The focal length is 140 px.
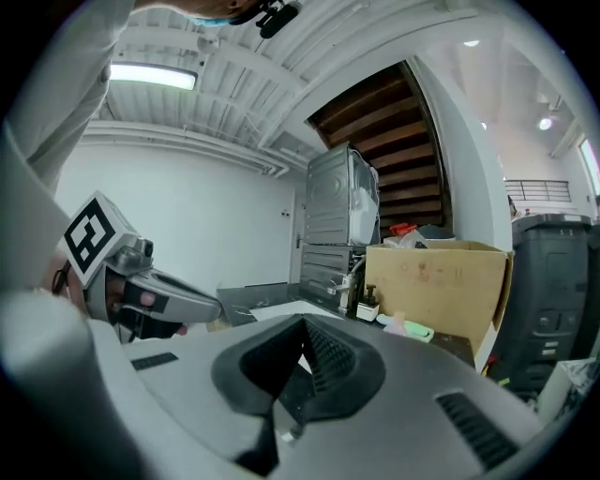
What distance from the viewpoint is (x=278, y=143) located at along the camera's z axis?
204.0 centimetres

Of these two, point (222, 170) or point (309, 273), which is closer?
point (309, 273)

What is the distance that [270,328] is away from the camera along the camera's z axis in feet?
0.254

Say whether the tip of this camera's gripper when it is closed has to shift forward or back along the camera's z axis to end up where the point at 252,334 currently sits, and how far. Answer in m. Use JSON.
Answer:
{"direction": "back", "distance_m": 0.039}

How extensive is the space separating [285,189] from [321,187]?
1.900 metres

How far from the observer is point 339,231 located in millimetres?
1006

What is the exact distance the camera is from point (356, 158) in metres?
1.032

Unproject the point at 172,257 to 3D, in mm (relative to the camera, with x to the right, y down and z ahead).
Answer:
(-1903, 221, 1642)

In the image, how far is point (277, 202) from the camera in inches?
109.22

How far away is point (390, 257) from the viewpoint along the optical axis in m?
0.481

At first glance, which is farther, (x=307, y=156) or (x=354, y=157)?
(x=307, y=156)

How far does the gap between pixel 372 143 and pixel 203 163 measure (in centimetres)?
250.8

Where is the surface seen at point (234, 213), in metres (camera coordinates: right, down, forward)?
(-1.156, -0.494, 2.250)

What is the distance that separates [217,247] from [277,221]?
1.243m

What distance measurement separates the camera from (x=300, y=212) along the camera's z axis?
3.142 m

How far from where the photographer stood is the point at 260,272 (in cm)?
256.1

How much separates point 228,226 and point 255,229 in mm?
486

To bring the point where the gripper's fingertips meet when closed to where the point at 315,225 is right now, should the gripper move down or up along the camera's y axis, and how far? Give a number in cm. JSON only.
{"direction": "up", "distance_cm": 19.6}

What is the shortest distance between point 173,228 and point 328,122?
8.393 feet

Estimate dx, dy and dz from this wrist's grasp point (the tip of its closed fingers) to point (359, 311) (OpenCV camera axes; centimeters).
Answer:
(22.5, 21.4, 38.5)

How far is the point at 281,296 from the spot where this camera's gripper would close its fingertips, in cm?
67.8

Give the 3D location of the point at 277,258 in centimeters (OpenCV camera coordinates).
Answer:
(-49.8, 32.3, 280.3)

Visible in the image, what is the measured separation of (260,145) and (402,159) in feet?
6.268

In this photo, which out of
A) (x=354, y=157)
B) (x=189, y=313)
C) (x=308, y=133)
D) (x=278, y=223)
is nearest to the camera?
(x=189, y=313)

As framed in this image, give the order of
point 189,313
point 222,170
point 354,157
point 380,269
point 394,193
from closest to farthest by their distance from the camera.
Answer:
point 189,313 < point 380,269 < point 354,157 < point 394,193 < point 222,170

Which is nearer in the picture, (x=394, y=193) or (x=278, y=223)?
(x=394, y=193)

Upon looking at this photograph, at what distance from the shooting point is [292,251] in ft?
9.904
